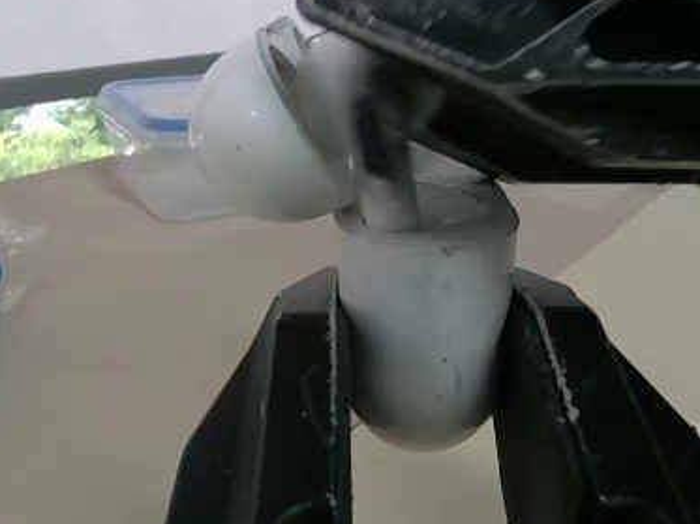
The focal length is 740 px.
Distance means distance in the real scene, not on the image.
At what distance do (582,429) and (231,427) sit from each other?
3.1 cm

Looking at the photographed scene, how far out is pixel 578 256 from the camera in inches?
18.15

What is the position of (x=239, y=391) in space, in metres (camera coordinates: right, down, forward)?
(-0.010, 0.012, 0.069)

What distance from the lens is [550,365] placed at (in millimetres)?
71

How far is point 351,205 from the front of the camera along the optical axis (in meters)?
0.076

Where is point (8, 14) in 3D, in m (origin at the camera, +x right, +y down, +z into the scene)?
(-0.308, -0.223, 0.659)

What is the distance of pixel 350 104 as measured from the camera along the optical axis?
2.66 inches

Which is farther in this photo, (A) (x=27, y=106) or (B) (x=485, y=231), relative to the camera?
(A) (x=27, y=106)

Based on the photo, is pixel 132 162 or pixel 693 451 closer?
pixel 693 451

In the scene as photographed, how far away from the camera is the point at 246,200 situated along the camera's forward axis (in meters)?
0.073

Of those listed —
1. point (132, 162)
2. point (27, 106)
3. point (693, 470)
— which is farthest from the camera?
point (27, 106)

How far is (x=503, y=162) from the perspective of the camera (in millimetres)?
71

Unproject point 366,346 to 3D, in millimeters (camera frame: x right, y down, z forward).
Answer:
(2, 9, 79)

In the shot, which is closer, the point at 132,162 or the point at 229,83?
the point at 229,83

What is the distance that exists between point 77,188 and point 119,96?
84mm

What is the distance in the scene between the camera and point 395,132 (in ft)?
0.225

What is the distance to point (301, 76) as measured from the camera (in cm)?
6.8

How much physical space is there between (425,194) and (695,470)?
3.5cm

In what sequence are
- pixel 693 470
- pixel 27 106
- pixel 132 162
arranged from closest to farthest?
pixel 693 470
pixel 132 162
pixel 27 106

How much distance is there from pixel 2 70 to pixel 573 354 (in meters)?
0.718

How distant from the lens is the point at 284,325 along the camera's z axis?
7.5 cm
